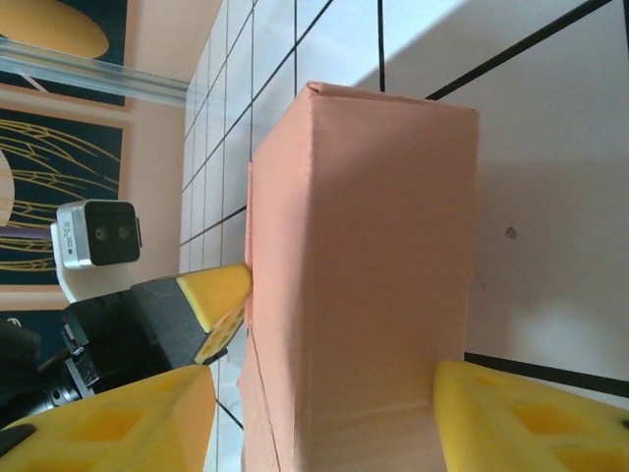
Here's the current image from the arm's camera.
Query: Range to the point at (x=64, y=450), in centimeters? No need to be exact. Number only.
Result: 6
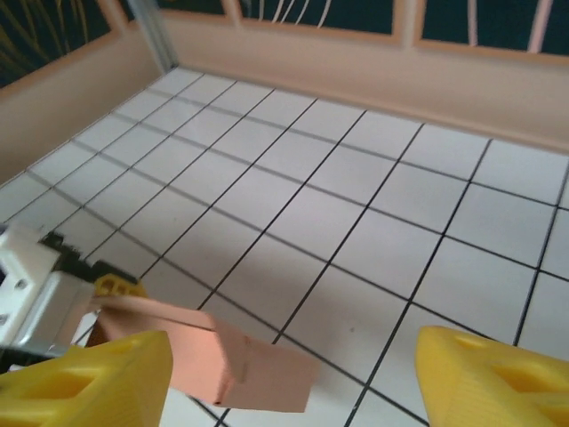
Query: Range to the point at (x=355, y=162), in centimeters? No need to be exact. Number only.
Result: 53
